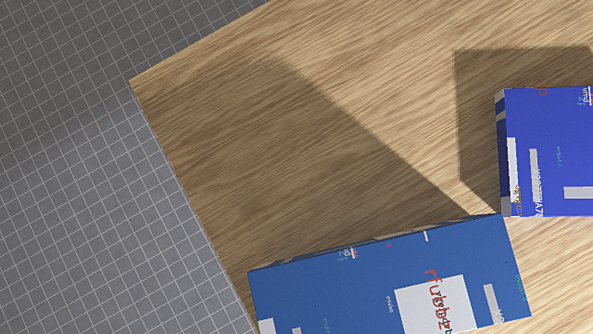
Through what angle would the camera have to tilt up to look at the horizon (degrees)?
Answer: 82 degrees
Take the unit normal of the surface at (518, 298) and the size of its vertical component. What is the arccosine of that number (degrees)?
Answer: 0 degrees
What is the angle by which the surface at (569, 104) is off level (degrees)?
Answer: 0 degrees
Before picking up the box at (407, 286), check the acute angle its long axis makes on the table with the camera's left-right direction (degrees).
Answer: 13 degrees
